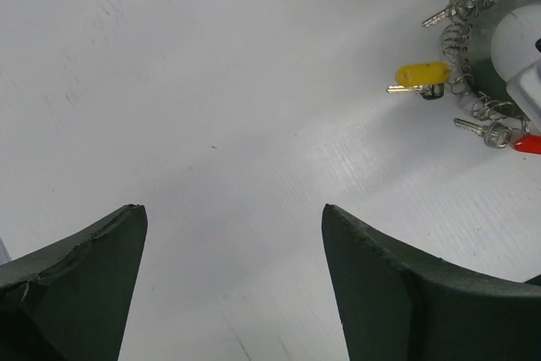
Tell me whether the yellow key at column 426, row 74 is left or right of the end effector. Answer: For the yellow key at column 426, row 74, it's right.
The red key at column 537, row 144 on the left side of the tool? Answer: no
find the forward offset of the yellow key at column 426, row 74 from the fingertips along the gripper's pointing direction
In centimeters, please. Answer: Still 21.5 cm.
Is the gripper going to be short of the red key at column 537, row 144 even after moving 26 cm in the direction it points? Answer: no
